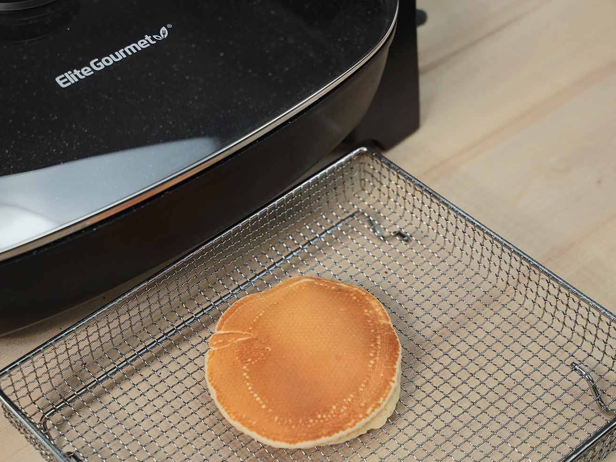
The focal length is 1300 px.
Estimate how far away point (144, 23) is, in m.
0.72
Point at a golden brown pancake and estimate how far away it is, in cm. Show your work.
Location: (304, 363)
Endpoints: (205, 371), (399, 356)
Size in the image = √((399 - 205)² + (371 - 356)²) = 195 px
True size ≈ 10.3 cm
Distance from the camera = focal length × true size / size in the image = 1300 × 10.3 / 195 = 68.7 cm
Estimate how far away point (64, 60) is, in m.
0.70
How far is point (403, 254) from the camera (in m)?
0.78
